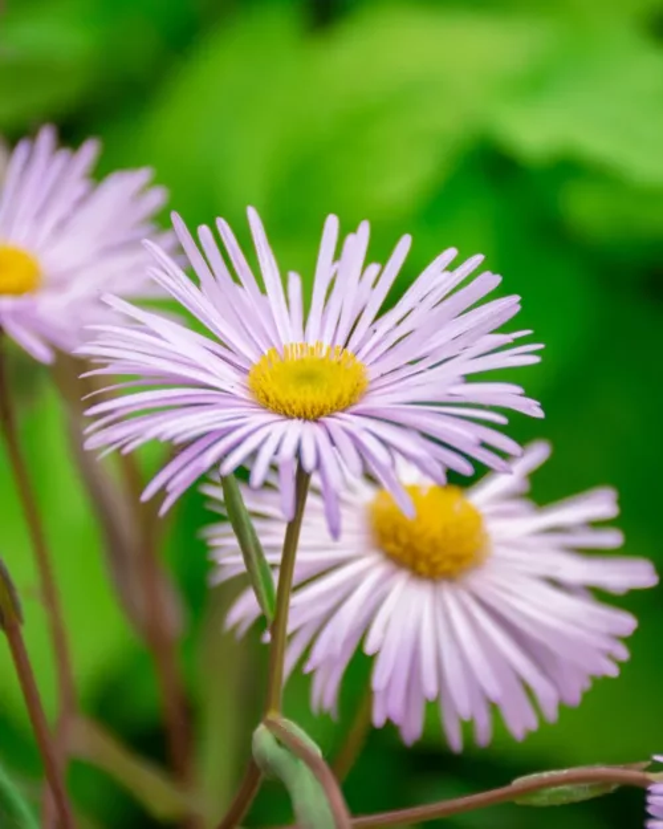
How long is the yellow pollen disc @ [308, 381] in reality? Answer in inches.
0.5 in

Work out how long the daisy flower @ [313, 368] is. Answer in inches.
1.7 in

